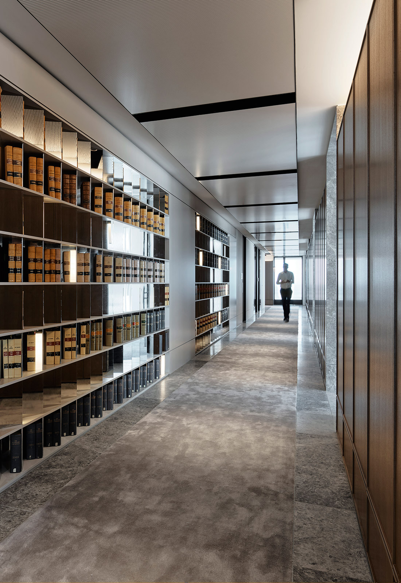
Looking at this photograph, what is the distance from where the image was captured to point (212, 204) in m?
8.03

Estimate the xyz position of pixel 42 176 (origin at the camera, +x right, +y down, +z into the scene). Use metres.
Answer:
(-1.20, -0.87, 2.91)

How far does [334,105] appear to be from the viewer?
359cm

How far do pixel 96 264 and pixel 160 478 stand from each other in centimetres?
209

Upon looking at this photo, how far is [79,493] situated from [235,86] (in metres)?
3.28

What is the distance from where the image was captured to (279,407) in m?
4.17

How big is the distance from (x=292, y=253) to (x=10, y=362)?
72.3 ft

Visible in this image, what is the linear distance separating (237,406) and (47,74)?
11.7 feet

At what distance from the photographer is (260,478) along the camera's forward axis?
265 cm

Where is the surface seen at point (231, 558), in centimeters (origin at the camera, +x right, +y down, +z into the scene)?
(15, 130, 186)

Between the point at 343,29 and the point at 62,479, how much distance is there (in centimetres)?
358

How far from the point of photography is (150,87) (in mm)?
3205

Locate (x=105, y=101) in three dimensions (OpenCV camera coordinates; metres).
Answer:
(-0.86, -1.73, 3.47)

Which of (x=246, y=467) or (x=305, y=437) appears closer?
(x=246, y=467)

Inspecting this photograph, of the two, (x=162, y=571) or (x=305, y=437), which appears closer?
(x=162, y=571)

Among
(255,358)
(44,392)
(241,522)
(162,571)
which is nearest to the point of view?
(162,571)

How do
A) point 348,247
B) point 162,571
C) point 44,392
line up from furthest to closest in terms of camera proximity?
1. point 44,392
2. point 348,247
3. point 162,571

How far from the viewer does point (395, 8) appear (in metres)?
1.27

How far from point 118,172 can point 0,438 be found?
9.35ft

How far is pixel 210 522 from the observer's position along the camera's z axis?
2.14 m

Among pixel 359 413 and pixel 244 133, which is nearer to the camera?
pixel 359 413

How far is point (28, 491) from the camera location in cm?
250

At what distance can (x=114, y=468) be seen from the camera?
2787 millimetres
